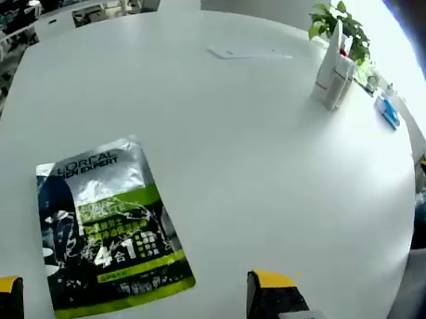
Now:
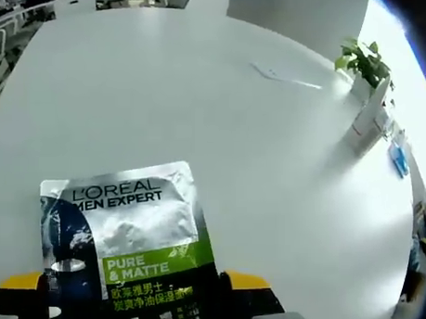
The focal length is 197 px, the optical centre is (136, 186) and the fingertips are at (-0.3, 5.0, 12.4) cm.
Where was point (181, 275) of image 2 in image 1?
[136, 211]
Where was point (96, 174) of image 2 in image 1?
[74, 155]
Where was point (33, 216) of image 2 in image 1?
[32, 193]
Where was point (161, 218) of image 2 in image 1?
[118, 174]
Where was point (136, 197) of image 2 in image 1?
[100, 163]
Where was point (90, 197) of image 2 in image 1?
[69, 170]
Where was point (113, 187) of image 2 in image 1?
[84, 161]
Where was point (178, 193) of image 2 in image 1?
[129, 156]
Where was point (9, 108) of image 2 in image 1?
[11, 122]
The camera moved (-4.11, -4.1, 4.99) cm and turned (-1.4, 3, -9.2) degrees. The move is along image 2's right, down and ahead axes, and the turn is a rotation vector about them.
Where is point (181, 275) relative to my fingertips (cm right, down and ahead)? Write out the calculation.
In image 1: (136, 211)
Lens distortion: too large to triangulate
Depth ~ 11.5 cm
Right of the camera ~ 2.9 cm
Down from the camera ~ 5.7 cm
Offset = (right, down, depth) - fingertips = (2.9, 5.7, 11.5) - (-0.3, 5.0, 12.4) = (3.2, 0.7, -0.9) cm
Between the fingers? maybe
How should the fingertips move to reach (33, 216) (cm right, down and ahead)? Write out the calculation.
In image 1: (32, 193)
Lens distortion: too large to triangulate
Depth ~ 13.4 cm
Right of the camera ~ -7.8 cm
Down from the camera ~ 2.3 cm
Offset = (right, down, depth) - fingertips = (-7.8, 2.3, 13.4) - (-0.3, 5.0, 12.4) = (-7.5, -2.7, 1.0) cm
Between the fingers? no
